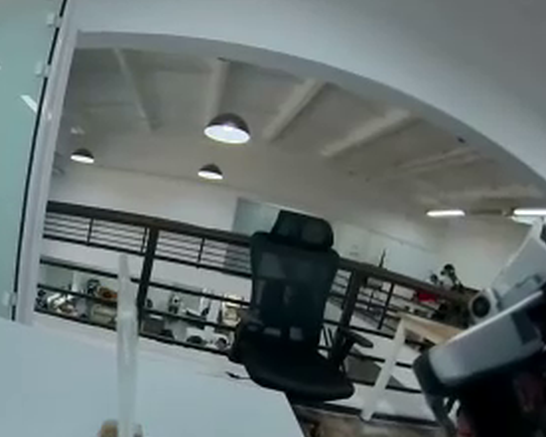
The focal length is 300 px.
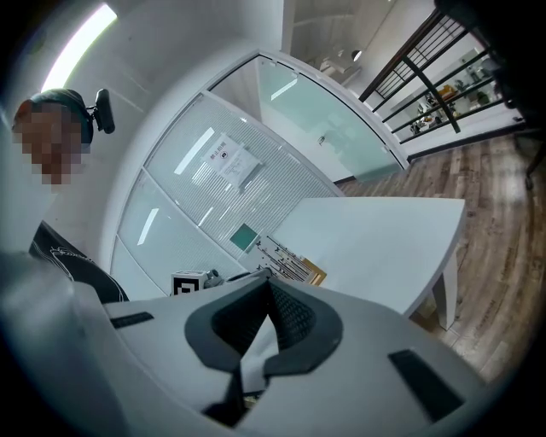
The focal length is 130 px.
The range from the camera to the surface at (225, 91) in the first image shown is 5.05 m.
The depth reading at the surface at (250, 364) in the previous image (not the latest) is 1.23 m.
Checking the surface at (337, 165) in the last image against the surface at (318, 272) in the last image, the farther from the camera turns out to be the surface at (337, 165) in the last image.
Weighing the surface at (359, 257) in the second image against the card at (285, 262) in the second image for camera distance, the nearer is the surface at (359, 257) in the second image.
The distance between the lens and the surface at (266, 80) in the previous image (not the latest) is 4.68 m.
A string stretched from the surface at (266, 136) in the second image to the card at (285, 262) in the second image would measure 1.17 m.
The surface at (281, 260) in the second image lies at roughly 0.27 m from the camera.
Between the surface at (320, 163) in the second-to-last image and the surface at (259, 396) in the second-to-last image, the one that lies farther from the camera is the surface at (320, 163) in the second-to-last image.
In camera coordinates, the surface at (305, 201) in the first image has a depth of 6.48 m.
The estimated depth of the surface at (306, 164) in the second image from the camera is 1.10 m.
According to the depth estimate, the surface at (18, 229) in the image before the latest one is 1.29 m from the camera.
